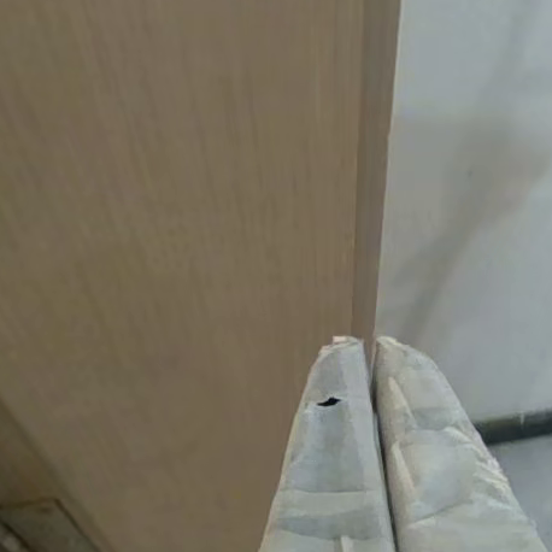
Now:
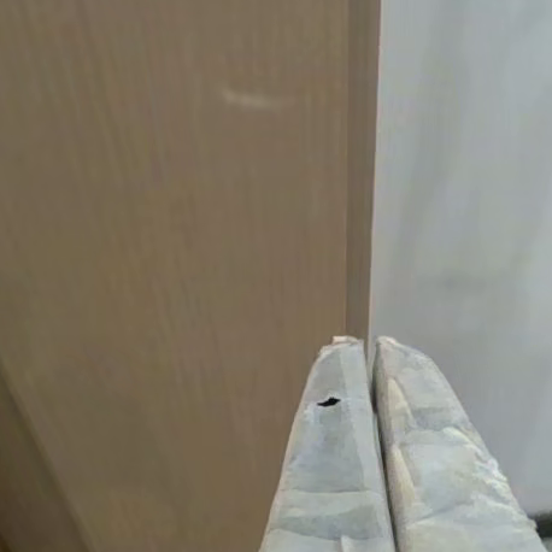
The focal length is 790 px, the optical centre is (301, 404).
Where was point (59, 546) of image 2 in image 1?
[31, 480]
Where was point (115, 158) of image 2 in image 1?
[45, 56]
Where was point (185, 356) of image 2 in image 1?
[156, 292]
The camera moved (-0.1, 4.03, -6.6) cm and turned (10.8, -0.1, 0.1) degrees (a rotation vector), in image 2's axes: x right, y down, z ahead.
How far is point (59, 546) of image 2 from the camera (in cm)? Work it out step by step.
Same point in image 1: (31, 480)
Lens distortion: small
Corrected for the turn = (31, 480) rotated by (-10.8, 0.1, -0.1) degrees = (23, 635)
Shift in y = 635 - 546 = 89 px
Pixels from centre = 635 - 404 = 231 px
Depth = (focal length × move down - pixels from centre × move ahead) / shift = (790 × 4.03 - 231 × (-6.6)) / 89 = (3183.7 - (-1524.6)) / 89 = 4708.3 / 89 = 52.9 cm
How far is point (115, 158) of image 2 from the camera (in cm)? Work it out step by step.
Same point in image 1: (45, 56)
Lens distortion: small
Corrected for the turn = (45, 56) rotated by (-10.8, 0.1, -0.1) degrees = (62, 223)
Shift in y = 223 - 158 = 65 px
Pixels from centre = 223 - 404 = -181 px
Depth = (focal length × move down - pixels from centre × move ahead) / shift = (790 × 4.03 - (-181) × (-6.6)) / 65 = (3183.7 - 1194.6) / 65 = 1989.1 / 65 = 30.6 cm
